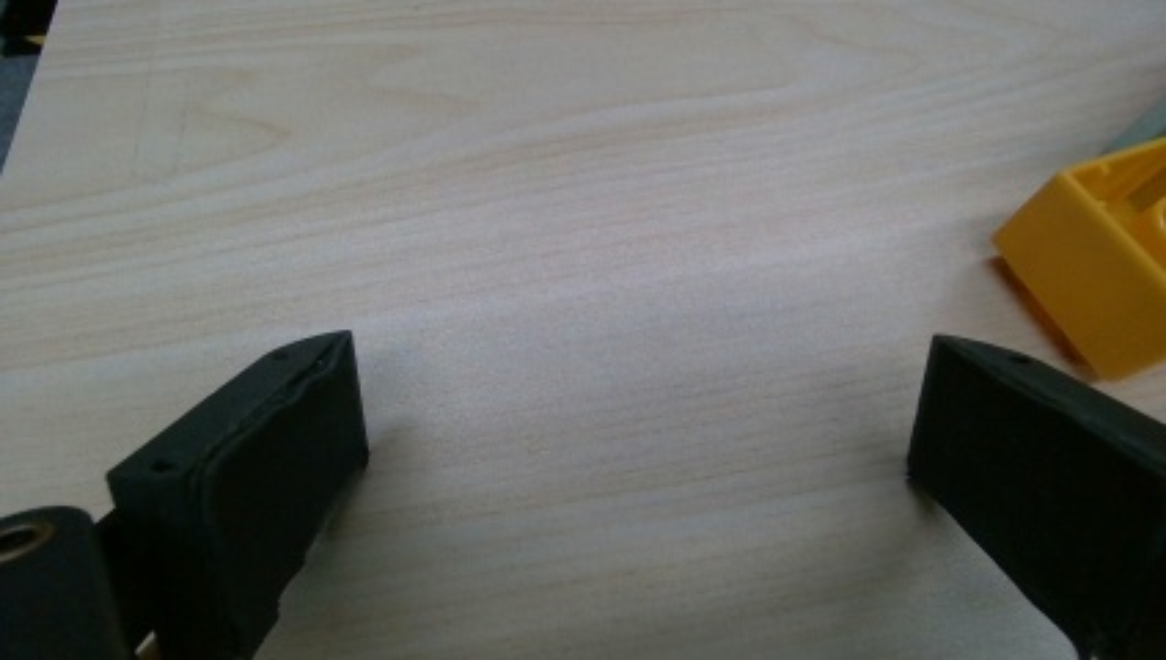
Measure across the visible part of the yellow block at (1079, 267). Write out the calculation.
Physical span ≈ 3.2 cm
Endpoints: (1079, 166), (1079, 361)
Span in the image = 361 − 166 = 195 px
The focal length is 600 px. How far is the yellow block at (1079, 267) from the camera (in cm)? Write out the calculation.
Distance = focal length × physical span / span in the image = 600 × 3.2 / 195 = 9.8 cm
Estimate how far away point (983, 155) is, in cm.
12.7
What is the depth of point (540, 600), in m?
0.089
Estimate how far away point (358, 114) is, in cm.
13.5
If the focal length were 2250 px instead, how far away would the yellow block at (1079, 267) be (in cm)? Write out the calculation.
Distance = focal length × physical span / span in the image = 2250 × 3.2 / 195 = 36.9 cm
